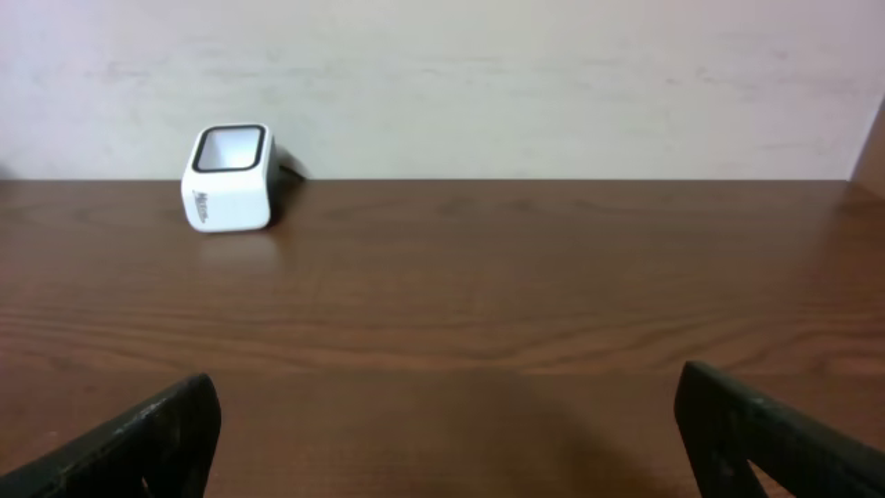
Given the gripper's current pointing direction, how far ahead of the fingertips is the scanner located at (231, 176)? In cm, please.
37.9
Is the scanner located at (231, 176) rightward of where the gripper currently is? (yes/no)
No.
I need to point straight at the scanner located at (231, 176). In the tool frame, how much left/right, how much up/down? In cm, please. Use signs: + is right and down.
-21.7, 5.4
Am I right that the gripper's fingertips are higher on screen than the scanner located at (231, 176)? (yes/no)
No.
